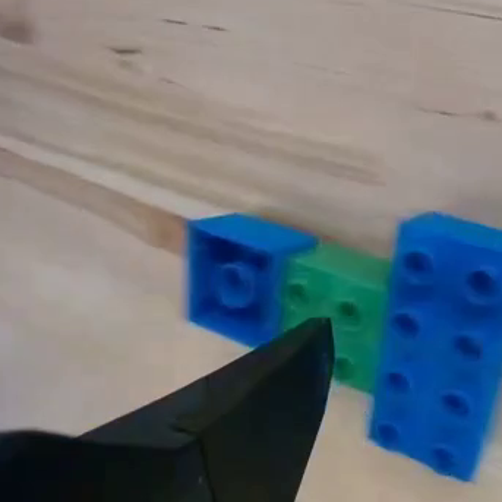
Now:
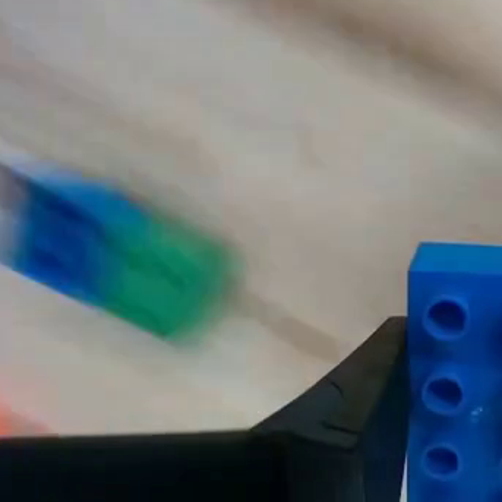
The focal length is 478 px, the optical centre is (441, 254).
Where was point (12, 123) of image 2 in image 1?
[181, 158]
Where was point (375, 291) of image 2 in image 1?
out of view
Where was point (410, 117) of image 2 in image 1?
out of view
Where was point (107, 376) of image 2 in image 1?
hidden
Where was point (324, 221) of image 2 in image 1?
out of view
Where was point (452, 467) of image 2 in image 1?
moved
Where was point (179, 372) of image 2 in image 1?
hidden
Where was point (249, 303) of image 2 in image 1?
hidden
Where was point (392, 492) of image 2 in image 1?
on the gripper
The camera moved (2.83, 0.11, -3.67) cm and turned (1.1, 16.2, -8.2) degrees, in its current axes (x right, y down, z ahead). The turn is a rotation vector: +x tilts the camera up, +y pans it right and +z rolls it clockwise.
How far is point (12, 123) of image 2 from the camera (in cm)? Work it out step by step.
Same point in image 1: (181, 158)
Lens distortion: too large to triangulate
Estimated depth ≈ 17.0 cm
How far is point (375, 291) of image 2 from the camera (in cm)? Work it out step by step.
Same point in image 1: out of view, so can't triangulate
Estimated depth ≈ 16.2 cm
